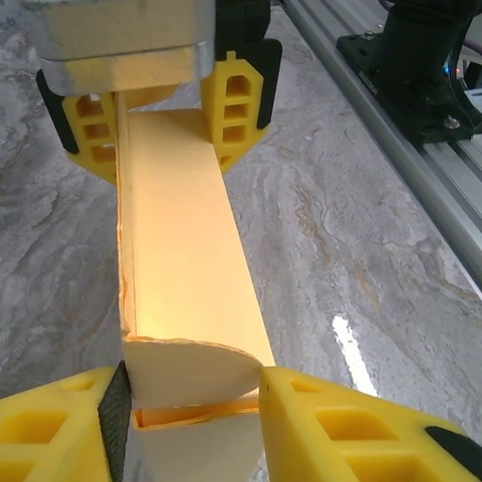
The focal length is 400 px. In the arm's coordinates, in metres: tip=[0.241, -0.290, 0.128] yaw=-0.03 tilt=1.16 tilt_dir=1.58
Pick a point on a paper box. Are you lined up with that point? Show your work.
Paper box: pixel (182, 241)
Going straight down, the gripper lands at: (196, 408)
Gap right in the picture ~ -0.003 m
Gap up in the picture ~ 0.047 m
Picture right, in the arm's axes = (cos(yaw), sin(yaw)) = (cos(-0.03), sin(-0.03)) = (1.000, -0.030)
Picture up, in the arm's axes = (-sin(yaw), cos(yaw)) = (0.030, 1.000)
Move = gap right * picture right + gap up * picture up = -0.003 * (1.000, -0.030) + 0.047 * (0.030, 1.000) = (-0.002, 0.047) m
New position = tip + move = (0.241, -0.290) + (-0.002, 0.047) = (0.239, -0.243) m
Distance to move = sqrt((-0.002)**2 + 0.047**2) = 0.047 m
Lined up (within 0.02 m)? 0.047 >= 0.02, so no
